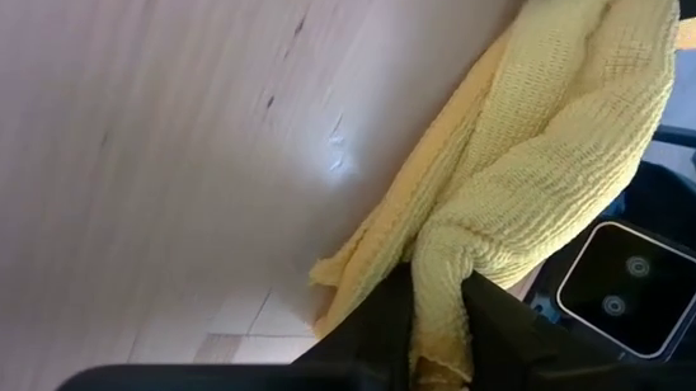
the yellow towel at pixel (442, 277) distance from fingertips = 0.017 metres
